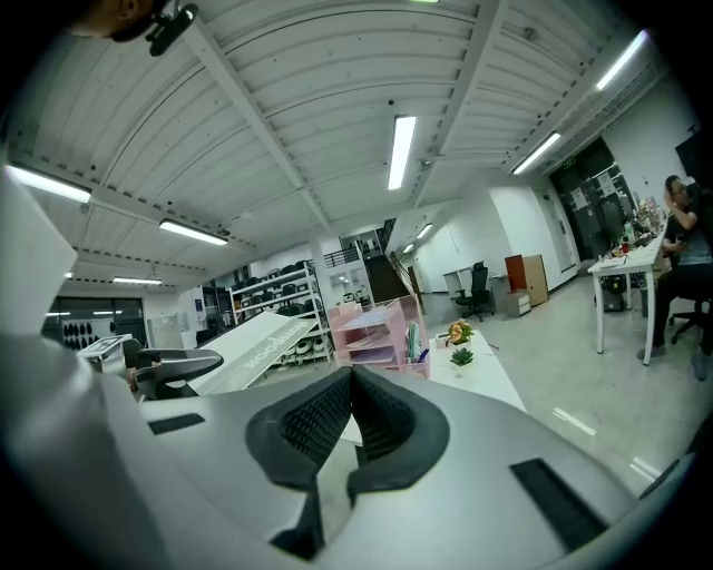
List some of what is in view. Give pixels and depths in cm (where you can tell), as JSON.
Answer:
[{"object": "organizer", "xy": [378, 333]}, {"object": "notebook", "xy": [250, 340], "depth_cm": 23.1}]

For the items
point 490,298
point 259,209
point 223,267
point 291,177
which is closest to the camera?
point 291,177

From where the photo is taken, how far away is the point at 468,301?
2985 mm

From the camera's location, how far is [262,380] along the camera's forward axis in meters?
2.62

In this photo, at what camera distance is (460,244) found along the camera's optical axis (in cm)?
384.0

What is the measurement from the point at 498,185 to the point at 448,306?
3.03 meters

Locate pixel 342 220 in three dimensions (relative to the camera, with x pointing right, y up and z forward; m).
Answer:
(-0.287, 1.363, 3.601)

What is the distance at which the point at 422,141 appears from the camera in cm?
182.0

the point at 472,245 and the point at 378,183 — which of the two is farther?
the point at 472,245

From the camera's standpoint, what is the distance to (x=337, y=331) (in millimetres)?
694

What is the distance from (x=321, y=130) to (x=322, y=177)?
787 millimetres

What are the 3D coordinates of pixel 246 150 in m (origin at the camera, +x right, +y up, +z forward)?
(-1.171, 1.419, 1.350)

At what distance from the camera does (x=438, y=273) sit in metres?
5.27

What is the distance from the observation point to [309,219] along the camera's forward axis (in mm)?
3302

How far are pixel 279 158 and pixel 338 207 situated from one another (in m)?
1.77

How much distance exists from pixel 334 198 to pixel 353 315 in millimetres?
2670

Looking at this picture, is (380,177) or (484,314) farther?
(484,314)

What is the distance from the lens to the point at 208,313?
209.24 inches
